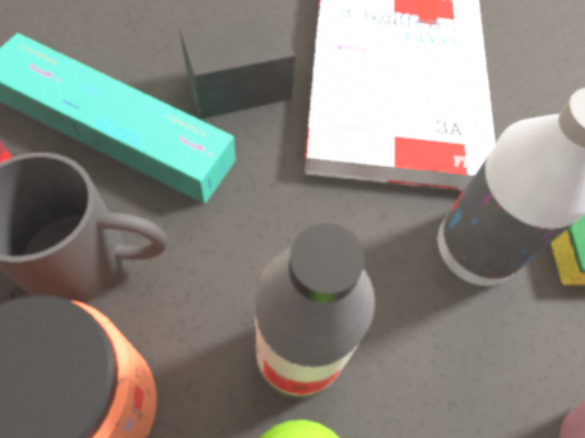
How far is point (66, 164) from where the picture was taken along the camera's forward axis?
339mm

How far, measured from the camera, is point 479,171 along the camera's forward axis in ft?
1.111

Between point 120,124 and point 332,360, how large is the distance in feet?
0.812

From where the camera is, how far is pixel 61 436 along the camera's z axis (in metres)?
0.251

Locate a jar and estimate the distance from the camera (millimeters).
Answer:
(37, 399), 258 millimeters

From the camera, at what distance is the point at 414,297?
39.8cm

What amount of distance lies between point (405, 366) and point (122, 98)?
0.286 m

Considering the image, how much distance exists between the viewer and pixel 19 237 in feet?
1.262

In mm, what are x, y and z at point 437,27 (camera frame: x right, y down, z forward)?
(134, -178, 484)

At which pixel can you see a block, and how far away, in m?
(238, 64), 0.413 m

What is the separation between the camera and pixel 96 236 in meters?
0.338

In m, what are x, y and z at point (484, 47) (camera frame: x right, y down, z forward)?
(0.189, -0.168, 0.512)

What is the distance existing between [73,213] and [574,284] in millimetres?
378

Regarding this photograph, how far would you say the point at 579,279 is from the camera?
0.395 m

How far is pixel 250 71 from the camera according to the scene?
42.2cm

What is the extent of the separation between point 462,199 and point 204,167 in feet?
0.604
